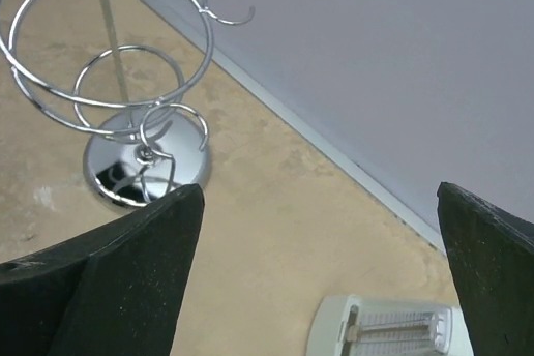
In this image, the grey metronome located at (393, 339) sits on the gripper's right.
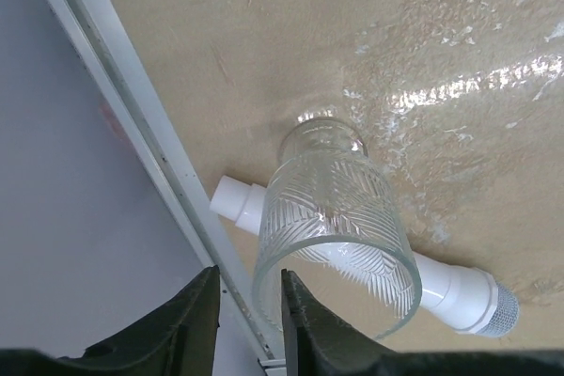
In this image, the white tube located at (450, 290) sits on the gripper's right.
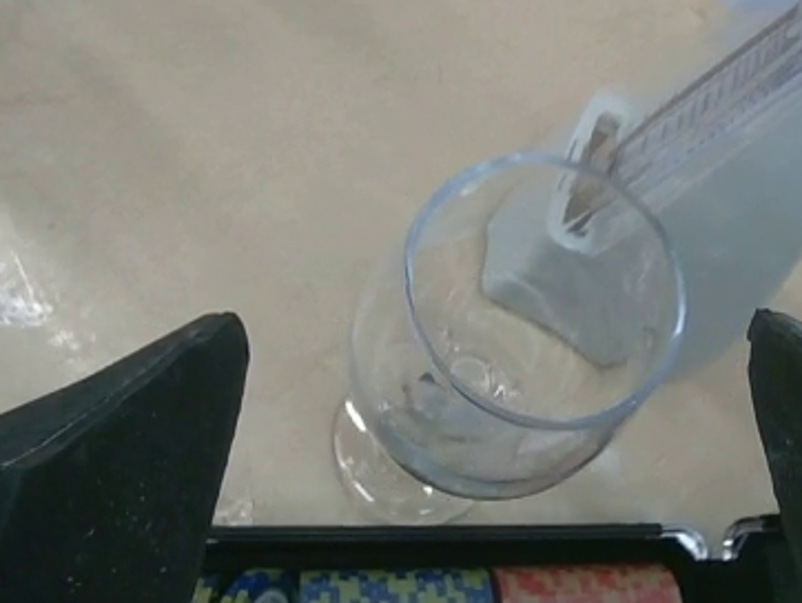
In this image, the grey metronome located at (752, 138) sits on the gripper's right.
